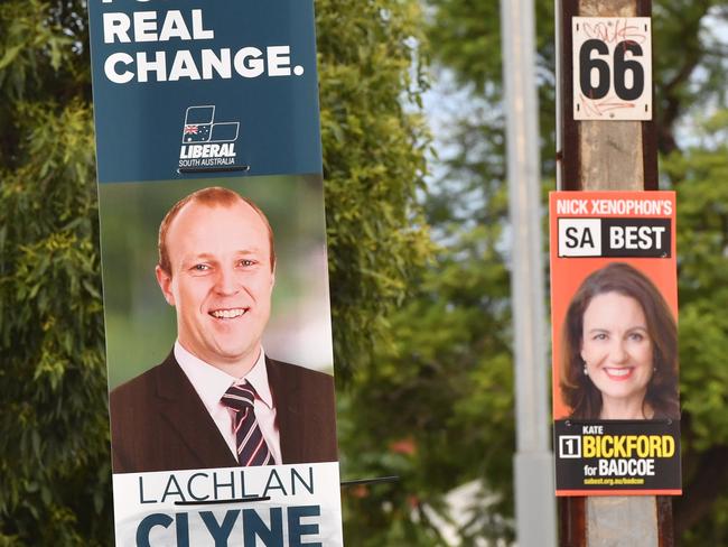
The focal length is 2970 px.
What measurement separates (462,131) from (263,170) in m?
36.3

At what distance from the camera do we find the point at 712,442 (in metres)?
41.2

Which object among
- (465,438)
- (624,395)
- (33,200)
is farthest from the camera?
(465,438)

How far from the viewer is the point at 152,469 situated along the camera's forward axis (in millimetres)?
12031

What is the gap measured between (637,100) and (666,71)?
117 ft

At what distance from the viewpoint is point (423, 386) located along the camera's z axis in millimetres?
46781

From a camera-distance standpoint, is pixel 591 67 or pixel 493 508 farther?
pixel 493 508

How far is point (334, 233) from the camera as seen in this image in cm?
2192

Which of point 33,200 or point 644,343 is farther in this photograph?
point 33,200

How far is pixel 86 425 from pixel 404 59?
5.29 metres

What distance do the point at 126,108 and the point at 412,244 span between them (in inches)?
458

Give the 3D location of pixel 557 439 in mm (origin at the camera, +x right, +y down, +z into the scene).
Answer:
(761, 655, 11695)

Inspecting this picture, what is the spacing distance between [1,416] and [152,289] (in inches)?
353

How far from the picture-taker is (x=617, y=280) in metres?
11.8

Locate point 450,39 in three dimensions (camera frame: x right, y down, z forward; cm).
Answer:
(135, -362, 4606)

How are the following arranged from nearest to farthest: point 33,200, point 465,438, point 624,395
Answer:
point 624,395, point 33,200, point 465,438

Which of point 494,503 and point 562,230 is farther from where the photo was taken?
point 494,503

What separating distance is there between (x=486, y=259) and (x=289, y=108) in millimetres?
32286

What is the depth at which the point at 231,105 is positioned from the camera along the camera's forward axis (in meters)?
12.3

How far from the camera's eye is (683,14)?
4616cm

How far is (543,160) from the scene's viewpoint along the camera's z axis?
4712 cm

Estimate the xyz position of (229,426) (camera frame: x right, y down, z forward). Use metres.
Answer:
(-0.56, 0.63, 12.28)

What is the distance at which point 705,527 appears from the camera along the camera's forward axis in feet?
168
